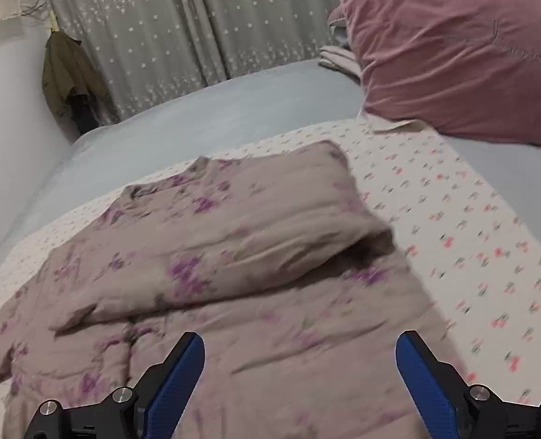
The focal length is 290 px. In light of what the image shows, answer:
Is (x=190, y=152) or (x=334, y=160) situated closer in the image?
(x=334, y=160)

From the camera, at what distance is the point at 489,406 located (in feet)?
0.16

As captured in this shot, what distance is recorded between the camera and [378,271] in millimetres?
241

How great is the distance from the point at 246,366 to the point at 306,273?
10.3cm

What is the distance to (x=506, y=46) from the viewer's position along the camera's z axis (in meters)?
0.29

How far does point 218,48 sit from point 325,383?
2333mm

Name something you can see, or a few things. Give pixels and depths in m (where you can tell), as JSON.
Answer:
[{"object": "pink velvet pillow", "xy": [464, 49], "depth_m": 0.331}, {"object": "dark green garment", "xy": [68, 77]}]

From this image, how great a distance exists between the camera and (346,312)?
0.22 meters

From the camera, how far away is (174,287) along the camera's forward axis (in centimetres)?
26.4

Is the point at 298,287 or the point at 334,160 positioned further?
the point at 334,160

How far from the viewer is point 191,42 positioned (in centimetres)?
189.1

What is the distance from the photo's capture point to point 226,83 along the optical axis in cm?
126.4

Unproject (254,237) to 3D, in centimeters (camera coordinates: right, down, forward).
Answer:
(-1.4, 1.6, 27.0)

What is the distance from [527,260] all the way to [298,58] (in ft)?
7.47

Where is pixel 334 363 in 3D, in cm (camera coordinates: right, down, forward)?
(4.6, 10.5, 19.1)

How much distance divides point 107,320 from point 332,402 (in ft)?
0.86

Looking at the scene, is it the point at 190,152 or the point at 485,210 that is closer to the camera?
the point at 485,210

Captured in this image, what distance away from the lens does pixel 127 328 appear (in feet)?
0.88
